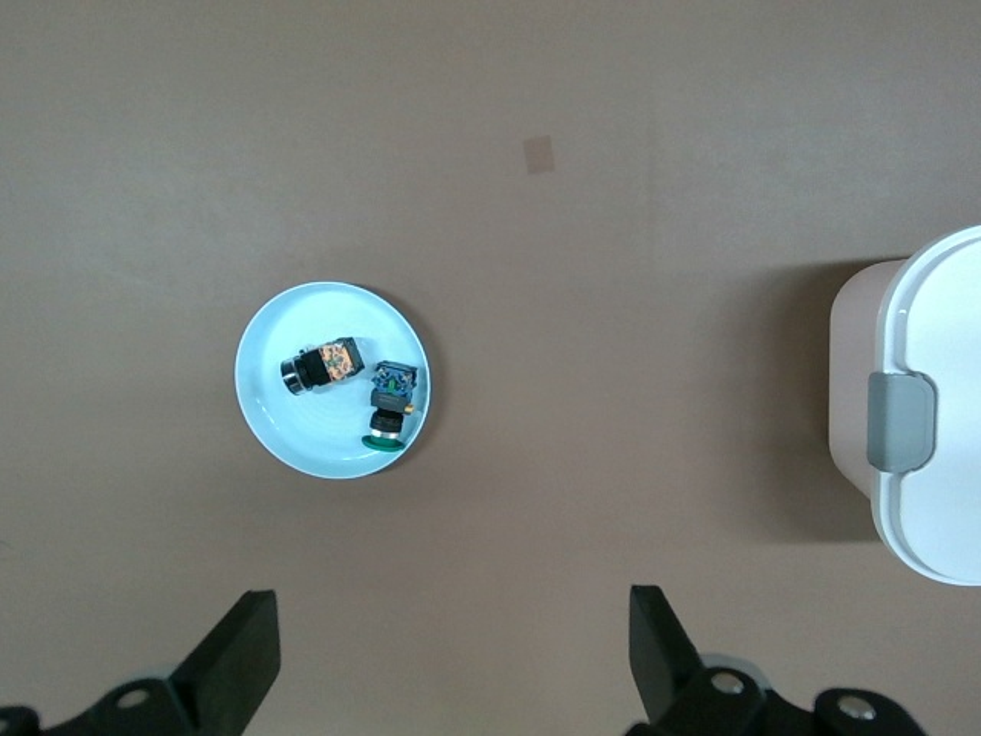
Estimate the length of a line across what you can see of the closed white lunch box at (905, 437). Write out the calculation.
Real size ≈ 19.7 cm
Endpoints: (905, 261), (905, 561)
Size in the image = 561 − 261 = 300 px
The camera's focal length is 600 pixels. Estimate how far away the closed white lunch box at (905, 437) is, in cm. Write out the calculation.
Depth = focal length × real size ÷ size in the image = 600 × 19.7 ÷ 300 = 39.4 cm
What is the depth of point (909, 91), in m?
0.480
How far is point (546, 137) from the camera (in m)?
0.512
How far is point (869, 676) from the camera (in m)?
0.562
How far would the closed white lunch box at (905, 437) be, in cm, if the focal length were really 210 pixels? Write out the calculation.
Depth = focal length × real size ÷ size in the image = 210 × 19.7 ÷ 300 = 13.8 cm
